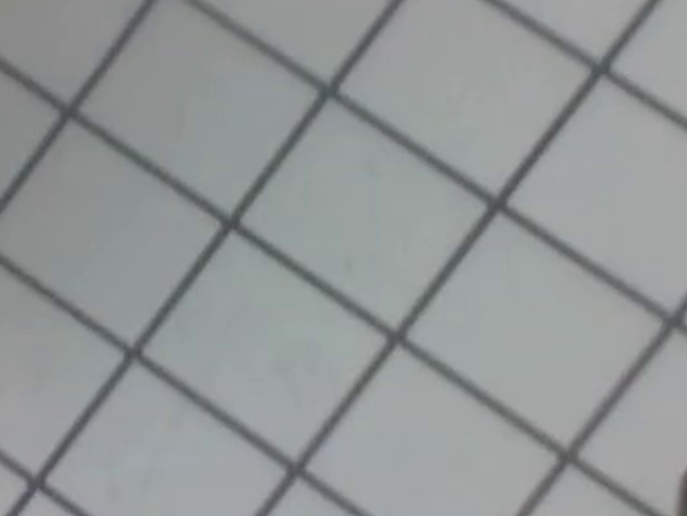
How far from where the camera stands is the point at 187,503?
0.32 meters

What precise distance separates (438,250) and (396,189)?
0.02 m

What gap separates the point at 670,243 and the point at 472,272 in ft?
0.15

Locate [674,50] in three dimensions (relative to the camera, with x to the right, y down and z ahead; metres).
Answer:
(0.077, -0.048, 0.326)

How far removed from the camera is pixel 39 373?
326mm

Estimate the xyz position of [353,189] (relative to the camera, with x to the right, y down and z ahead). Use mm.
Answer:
(2, -16, 326)

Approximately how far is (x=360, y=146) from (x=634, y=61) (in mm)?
67

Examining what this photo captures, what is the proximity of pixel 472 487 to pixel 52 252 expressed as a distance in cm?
11.6

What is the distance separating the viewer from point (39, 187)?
0.33m

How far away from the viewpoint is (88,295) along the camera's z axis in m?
0.33

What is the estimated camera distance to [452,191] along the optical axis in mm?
325

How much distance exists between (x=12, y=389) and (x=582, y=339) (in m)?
0.14

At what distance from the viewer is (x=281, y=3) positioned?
13.02 inches

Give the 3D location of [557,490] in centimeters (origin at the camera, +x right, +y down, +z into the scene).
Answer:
(5.0, 5.4, 31.8)

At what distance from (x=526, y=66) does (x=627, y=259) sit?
5.1cm

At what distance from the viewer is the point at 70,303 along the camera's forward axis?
327mm

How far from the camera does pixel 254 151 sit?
32.8 cm

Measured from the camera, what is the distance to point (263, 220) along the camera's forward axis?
0.33 m
